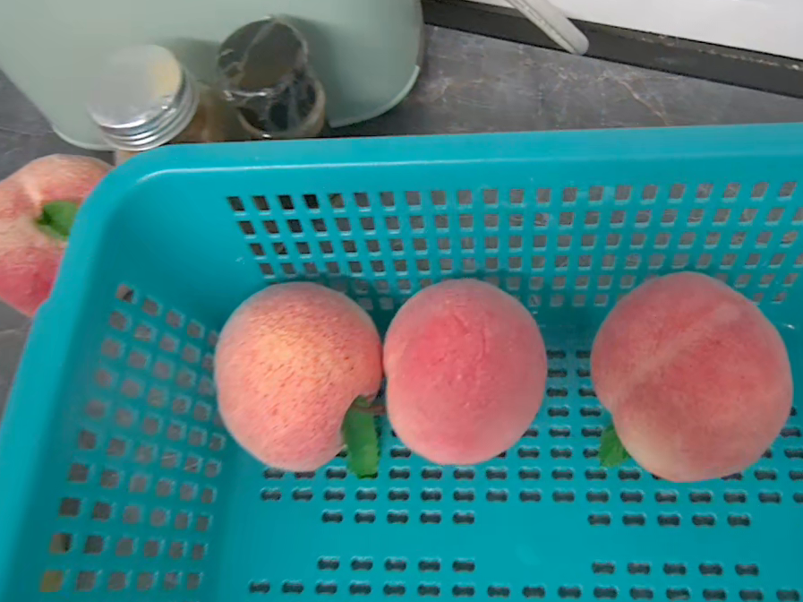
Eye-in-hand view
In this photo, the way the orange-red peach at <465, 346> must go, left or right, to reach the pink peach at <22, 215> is left.
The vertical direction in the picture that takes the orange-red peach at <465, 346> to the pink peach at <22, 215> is up.
